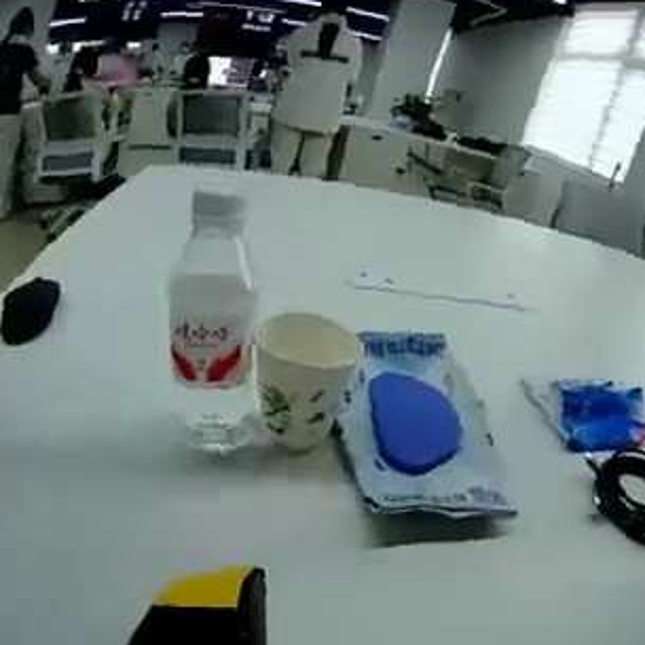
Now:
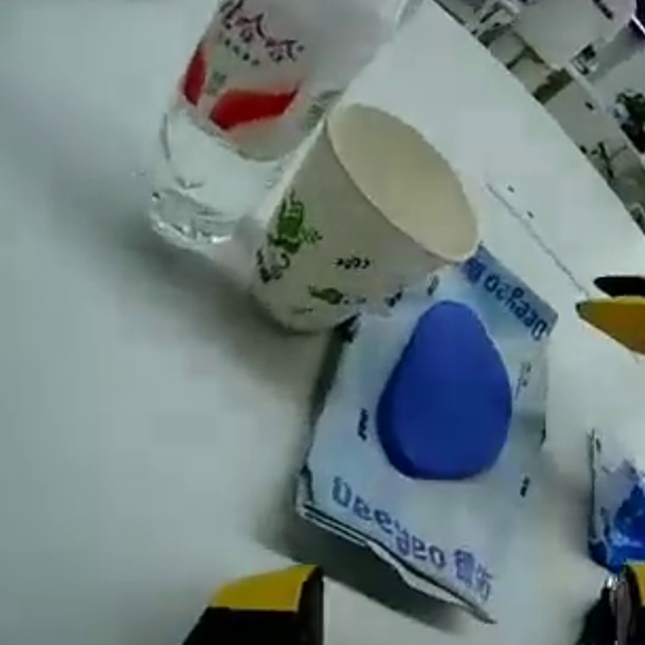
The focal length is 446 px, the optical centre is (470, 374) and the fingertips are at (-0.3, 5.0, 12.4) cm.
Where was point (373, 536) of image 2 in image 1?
[418, 504]
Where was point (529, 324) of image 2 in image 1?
[431, 352]
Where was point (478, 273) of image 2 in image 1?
[381, 348]
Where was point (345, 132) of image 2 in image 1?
[269, 339]
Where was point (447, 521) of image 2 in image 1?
[455, 479]
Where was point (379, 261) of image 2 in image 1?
[328, 386]
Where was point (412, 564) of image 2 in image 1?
[448, 507]
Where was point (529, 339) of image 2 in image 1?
[438, 360]
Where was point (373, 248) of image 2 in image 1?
[321, 383]
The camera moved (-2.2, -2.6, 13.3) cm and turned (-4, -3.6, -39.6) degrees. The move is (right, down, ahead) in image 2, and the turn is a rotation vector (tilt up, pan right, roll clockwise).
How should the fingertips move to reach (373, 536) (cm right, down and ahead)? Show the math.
Match in image 1: (418, 504)
Lens distortion: small
Corrected for the turn = (418, 504) rotated by (4, 3.6, 39.6) degrees = (386, 420)
Parallax in y = 420 - 536 = -116 px
Pixels from centre = 420 - 374 = 46 px
Depth = (focal length · move down - pixels from centre · move ahead) / parallax = (446 · (-2.6) - 46 · 13.3) / (-116) = (-1159.6 - 611.8) / (-116) = -1771.4 / (-116) = 15.3 cm
Right of the camera ≈ -3.6 cm
Down from the camera ≈ 5.9 cm
From the fingertips = (right, down, depth) - fingertips = (-3.6, 5.9, 15.3) - (-0.3, 5.0, 12.4) = (-3.3, 0.9, 2.9) cm
Would closing now pinch that exact spot? no
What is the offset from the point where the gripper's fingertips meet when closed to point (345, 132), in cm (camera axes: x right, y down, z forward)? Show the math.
Match in image 1: (269, 339)
Lens distortion: too large to triangulate
Depth ≈ 13.5 cm
Right of the camera ≈ -4.4 cm
Down from the camera ≈ -8.5 cm
From the fingertips = (right, down, depth) - fingertips = (-4.4, -8.5, 13.5) - (-0.3, 5.0, 12.4) = (-4.1, -13.5, 1.1) cm
Would closing now pinch that exact spot? no
